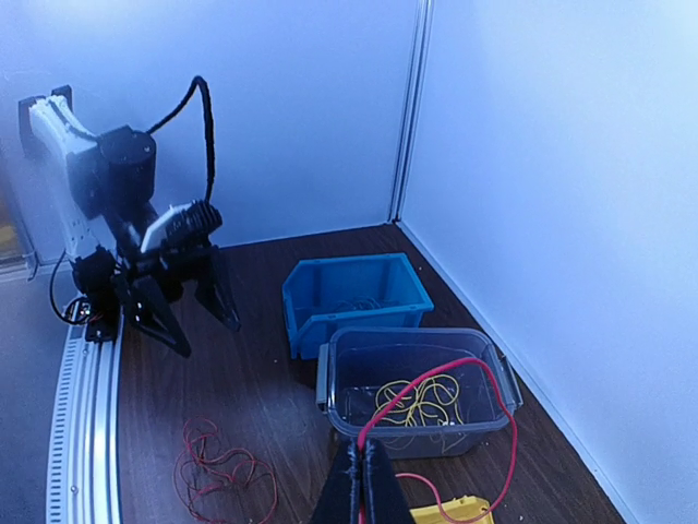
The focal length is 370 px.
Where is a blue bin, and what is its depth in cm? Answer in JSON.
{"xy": [376, 289], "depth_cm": 74.6}
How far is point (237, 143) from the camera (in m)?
0.78
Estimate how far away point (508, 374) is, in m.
0.49
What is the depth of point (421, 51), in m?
0.79
